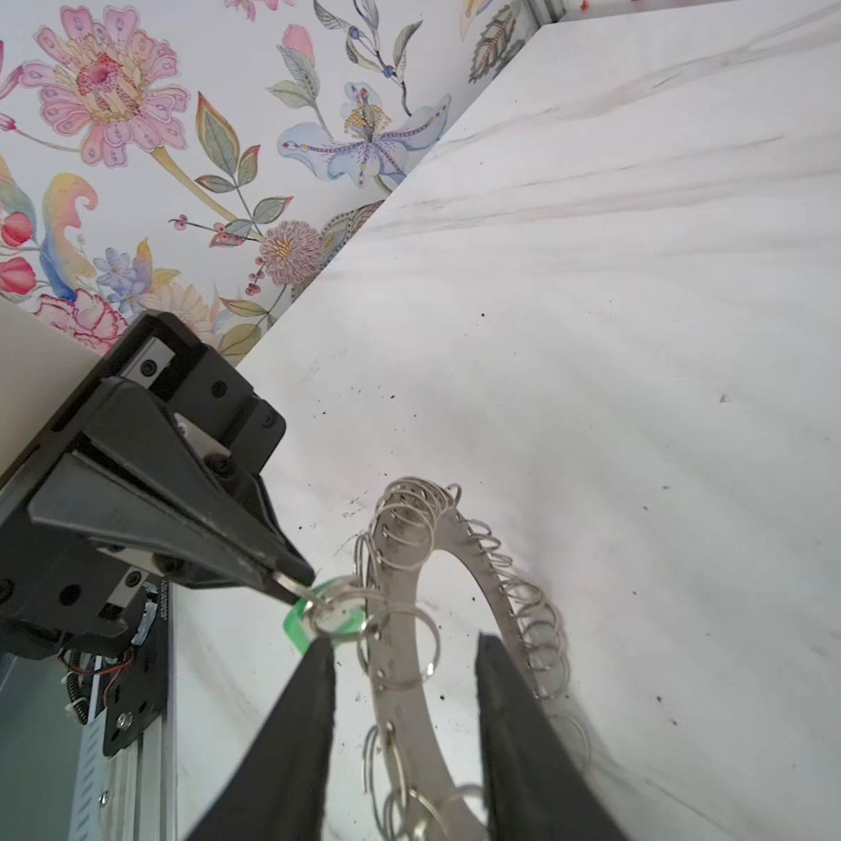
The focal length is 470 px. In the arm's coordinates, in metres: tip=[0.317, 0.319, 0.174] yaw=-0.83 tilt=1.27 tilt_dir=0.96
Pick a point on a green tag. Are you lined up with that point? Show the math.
Green tag: pixel (294, 623)
Where the gripper would land, going straight down: (623, 758)
Gap right in the image ~ -0.038 m
Gap up in the image ~ 0.017 m
Image right, in the arm's axes = (cos(yaw), sin(yaw)) = (cos(-0.83), sin(-0.83)) = (0.675, -0.738)
Image up, in the arm's axes = (-sin(yaw), cos(yaw)) = (0.738, 0.675)
Move = gap right * image right + gap up * image up = -0.038 * (0.675, -0.738) + 0.017 * (0.738, 0.675) = (-0.013, 0.040) m
New position = tip + move = (0.317, 0.319) + (-0.013, 0.040) = (0.304, 0.359) m
Length of the move = sqrt((-0.013)**2 + 0.040**2) = 0.042 m
Lined up (within 0.02 m)? 0.042 >= 0.02, so no
